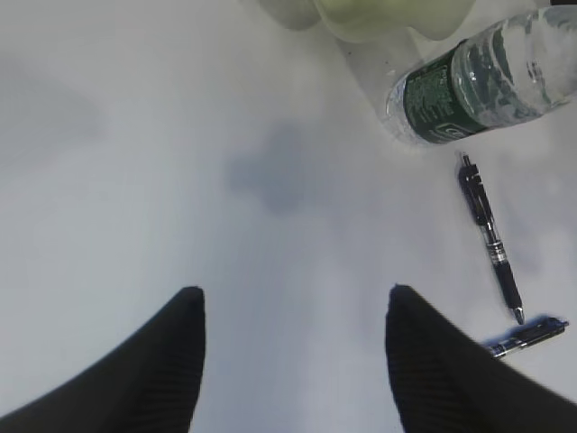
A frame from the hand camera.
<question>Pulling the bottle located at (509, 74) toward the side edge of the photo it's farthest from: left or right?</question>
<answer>Left.</answer>
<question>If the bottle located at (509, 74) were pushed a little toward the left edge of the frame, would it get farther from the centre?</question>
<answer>No.</answer>
